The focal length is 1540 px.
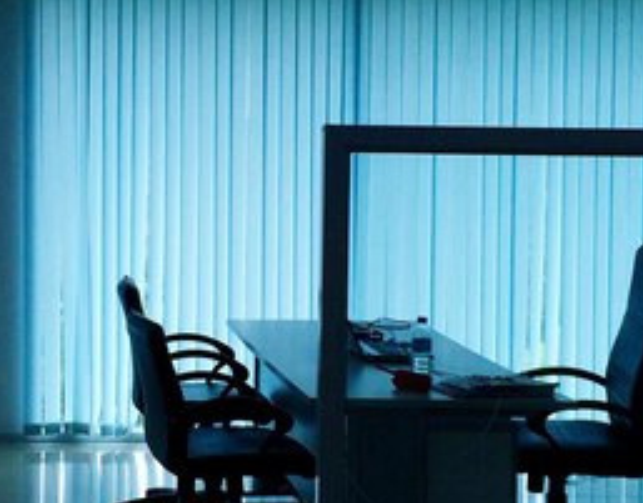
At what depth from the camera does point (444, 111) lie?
8.11 metres

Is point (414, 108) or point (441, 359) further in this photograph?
point (414, 108)

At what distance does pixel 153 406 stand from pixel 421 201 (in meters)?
2.88

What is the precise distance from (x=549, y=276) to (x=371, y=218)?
1.34 meters

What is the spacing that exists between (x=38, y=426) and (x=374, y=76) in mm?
2546

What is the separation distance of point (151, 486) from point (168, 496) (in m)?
0.86

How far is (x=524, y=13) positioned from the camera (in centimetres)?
815

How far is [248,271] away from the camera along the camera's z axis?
8003 millimetres

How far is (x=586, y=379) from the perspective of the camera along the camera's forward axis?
5.84 m

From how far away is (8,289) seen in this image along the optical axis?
7937 millimetres

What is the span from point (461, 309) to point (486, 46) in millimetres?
1428

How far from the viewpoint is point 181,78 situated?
26.0ft

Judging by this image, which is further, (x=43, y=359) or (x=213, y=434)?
(x=43, y=359)

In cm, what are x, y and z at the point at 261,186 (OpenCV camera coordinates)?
(-31, -34, 800)

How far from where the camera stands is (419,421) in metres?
4.97

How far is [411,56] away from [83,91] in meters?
1.72

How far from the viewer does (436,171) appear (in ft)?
23.7

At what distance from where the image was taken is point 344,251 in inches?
145

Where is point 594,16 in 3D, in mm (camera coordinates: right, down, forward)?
(1430, -1240, 8206)

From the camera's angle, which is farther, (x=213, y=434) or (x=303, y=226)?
(x=303, y=226)

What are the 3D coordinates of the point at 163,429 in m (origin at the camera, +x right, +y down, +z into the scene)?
(-0.56, 0.63, 5.44)
